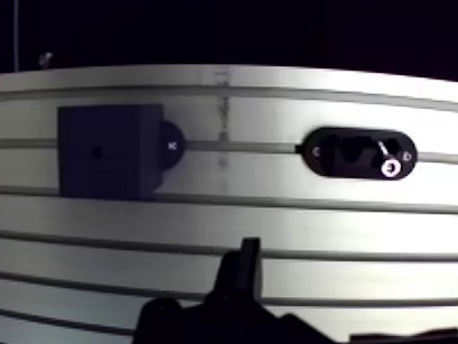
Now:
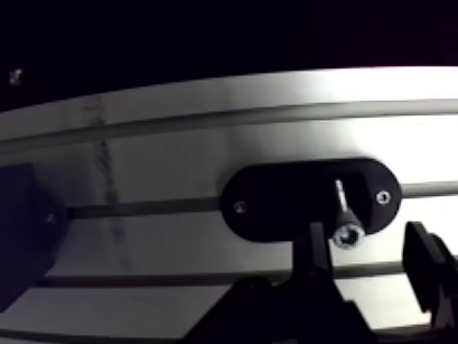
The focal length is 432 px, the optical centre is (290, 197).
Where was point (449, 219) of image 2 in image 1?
[446, 179]
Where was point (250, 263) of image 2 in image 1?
[314, 194]
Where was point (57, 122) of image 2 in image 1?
[191, 79]
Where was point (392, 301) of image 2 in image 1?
[404, 233]
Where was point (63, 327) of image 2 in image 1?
[153, 237]
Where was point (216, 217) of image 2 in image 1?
[297, 158]
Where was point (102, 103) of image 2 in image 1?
[229, 71]
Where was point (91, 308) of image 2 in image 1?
[184, 221]
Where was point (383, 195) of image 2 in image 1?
[407, 155]
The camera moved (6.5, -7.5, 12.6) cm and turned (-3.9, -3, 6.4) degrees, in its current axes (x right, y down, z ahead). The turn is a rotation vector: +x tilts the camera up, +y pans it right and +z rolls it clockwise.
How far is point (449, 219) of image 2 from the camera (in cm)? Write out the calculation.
Same point in image 1: (446, 179)
Lens distortion: too large to triangulate
Depth by eye ~ 25.7 cm
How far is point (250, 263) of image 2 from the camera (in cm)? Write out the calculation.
Same point in image 1: (314, 194)
Lens distortion: small
With the camera's turn undone = (314, 194) rotated by (3.9, 3, -6.4) degrees = (335, 161)
Parallax in y = 161 - 263 = -102 px
Pixels from centre = 161 - 197 = -36 px
Depth = (focal length * move down - pixels from centre * move ahead) / parallax = (432 * (-7.5) - (-36) * 12.6) / (-102) = (-3240 - (-453.6)) / (-102) = -2786.4 / (-102) = 27.3 cm
